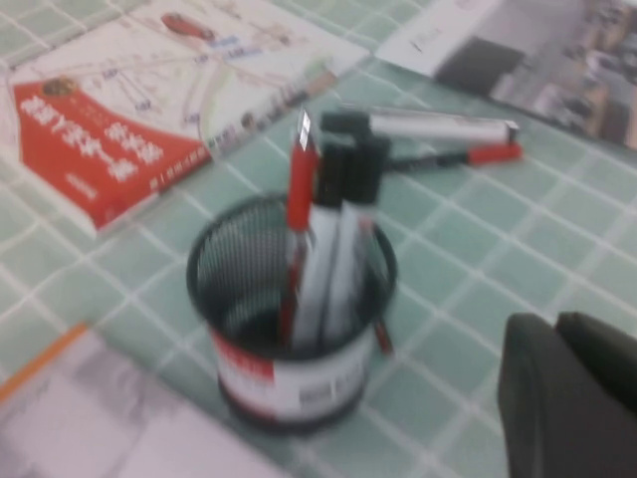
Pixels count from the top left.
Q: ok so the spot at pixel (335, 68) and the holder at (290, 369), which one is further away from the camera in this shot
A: the spot at pixel (335, 68)
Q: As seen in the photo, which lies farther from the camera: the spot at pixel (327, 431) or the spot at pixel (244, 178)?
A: the spot at pixel (244, 178)
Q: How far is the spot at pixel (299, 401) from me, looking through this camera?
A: 288 mm
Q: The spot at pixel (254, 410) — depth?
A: 300 mm
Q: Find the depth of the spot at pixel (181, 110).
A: 491 mm
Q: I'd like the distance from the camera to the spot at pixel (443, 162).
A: 459 mm
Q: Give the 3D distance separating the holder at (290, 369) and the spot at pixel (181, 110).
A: 294 mm
